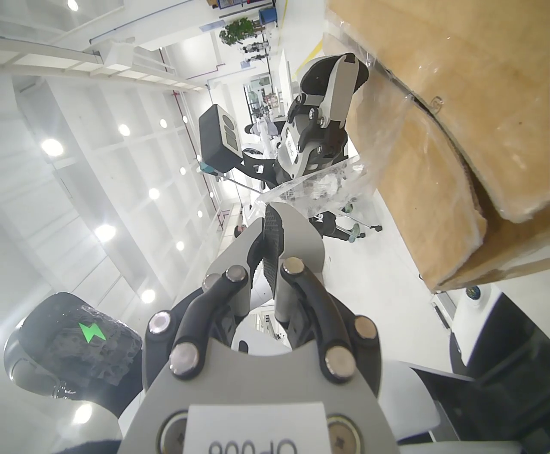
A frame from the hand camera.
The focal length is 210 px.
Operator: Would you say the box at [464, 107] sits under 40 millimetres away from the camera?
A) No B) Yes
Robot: A
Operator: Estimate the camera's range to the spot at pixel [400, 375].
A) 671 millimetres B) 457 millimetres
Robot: B
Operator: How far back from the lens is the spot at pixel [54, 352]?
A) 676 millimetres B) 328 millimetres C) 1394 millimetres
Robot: B
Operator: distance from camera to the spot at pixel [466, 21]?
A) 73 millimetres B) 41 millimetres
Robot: A
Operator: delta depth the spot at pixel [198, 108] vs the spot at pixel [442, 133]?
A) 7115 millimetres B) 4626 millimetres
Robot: A
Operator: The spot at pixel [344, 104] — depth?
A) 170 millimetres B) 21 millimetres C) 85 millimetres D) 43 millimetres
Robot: A
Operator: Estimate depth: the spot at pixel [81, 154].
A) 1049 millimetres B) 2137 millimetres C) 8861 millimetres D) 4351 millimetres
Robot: D
